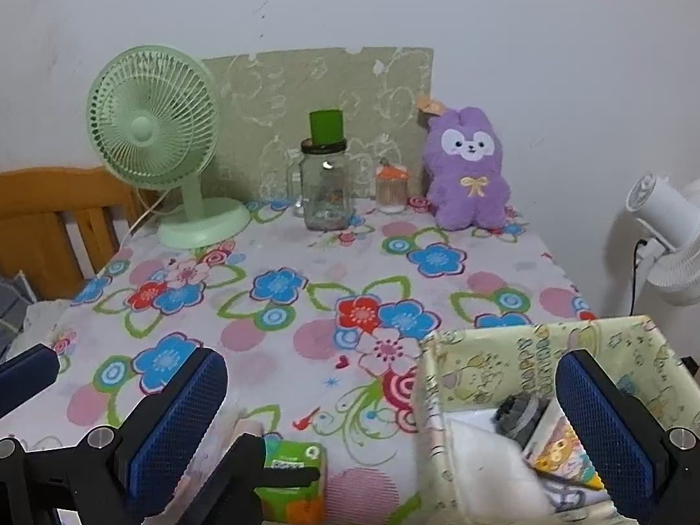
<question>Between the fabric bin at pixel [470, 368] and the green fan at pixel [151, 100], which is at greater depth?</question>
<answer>green fan</answer>
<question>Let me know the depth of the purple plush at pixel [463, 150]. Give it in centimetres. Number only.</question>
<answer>62.6</answer>
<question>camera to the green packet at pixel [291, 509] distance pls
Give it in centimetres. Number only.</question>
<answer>21.6</answer>
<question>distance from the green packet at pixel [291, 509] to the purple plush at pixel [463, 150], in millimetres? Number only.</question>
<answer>554</answer>
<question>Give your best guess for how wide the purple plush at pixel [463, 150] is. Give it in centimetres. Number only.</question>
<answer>12.0</answer>
